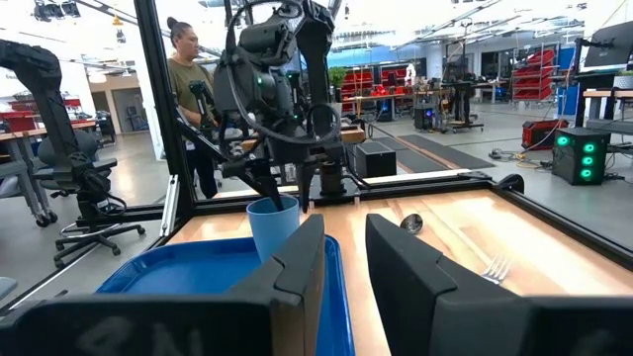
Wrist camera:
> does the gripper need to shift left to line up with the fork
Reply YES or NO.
NO.
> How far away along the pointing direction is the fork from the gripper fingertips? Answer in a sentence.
Along the tool axis, the fork sits beyond the tool tip by 26.0 centimetres.
